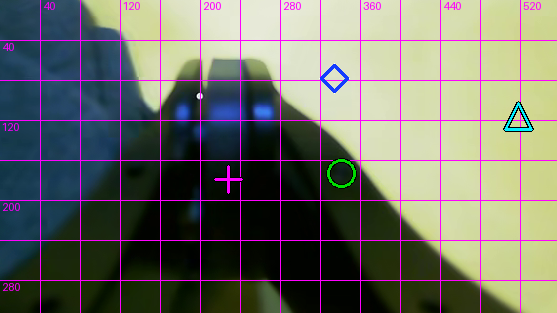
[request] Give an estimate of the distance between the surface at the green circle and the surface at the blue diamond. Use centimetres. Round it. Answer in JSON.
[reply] {"answer_cm": 8}
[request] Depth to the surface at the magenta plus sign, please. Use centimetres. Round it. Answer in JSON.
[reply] {"answer_cm": 10}
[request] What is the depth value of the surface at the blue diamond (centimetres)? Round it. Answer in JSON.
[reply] {"answer_cm": 16}
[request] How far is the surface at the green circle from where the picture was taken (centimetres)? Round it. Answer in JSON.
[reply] {"answer_cm": 8}
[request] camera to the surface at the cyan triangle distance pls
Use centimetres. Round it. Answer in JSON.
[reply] {"answer_cm": 18}
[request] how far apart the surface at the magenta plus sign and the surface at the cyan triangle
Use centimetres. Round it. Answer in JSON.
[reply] {"answer_cm": 12}
